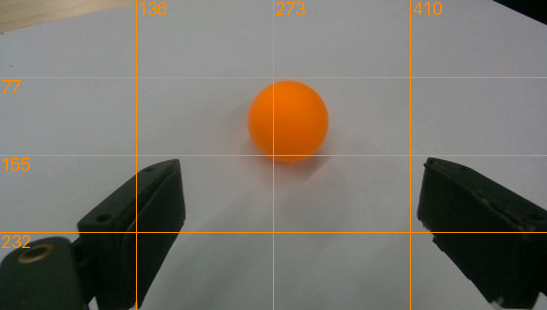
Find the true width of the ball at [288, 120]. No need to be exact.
38 millimetres
